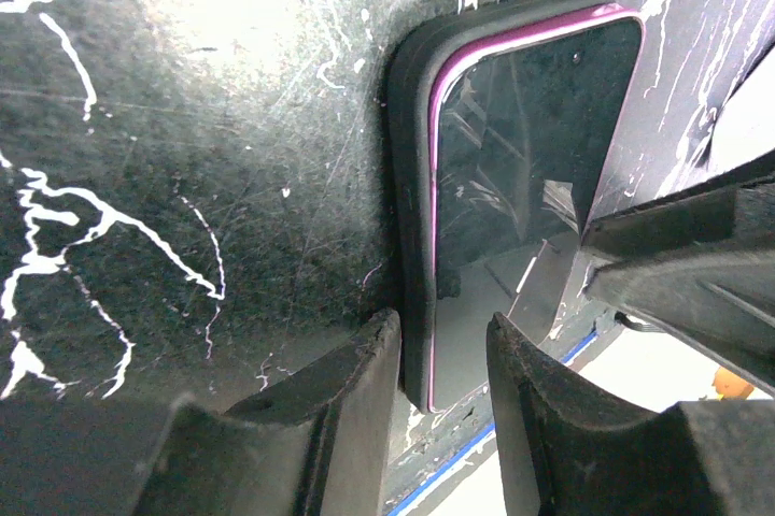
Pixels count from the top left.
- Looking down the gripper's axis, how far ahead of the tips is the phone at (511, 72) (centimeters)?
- 1.6 centimeters
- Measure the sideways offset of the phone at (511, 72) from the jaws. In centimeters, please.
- Right 1.6 centimeters
